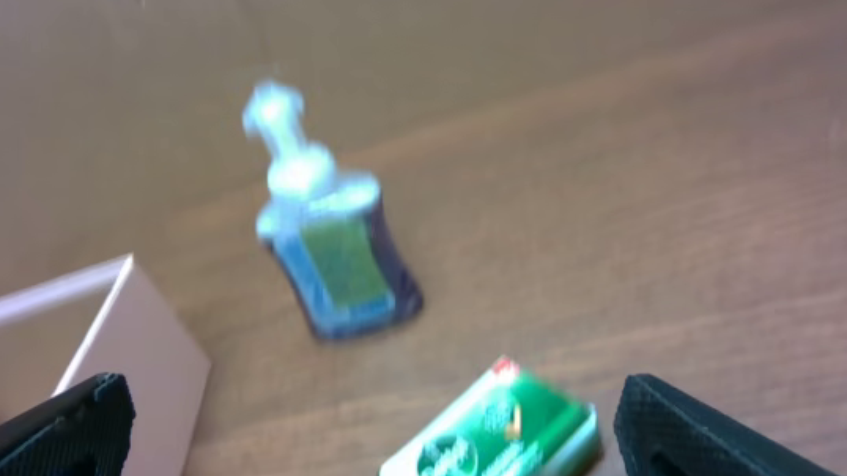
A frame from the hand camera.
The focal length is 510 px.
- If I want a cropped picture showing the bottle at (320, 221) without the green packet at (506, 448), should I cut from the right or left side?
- right
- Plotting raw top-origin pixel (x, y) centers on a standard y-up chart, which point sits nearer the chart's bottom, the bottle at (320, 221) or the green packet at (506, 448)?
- the bottle
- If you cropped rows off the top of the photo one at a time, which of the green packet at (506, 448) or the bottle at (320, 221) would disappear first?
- the bottle
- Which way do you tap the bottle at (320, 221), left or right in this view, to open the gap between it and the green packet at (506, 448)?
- left
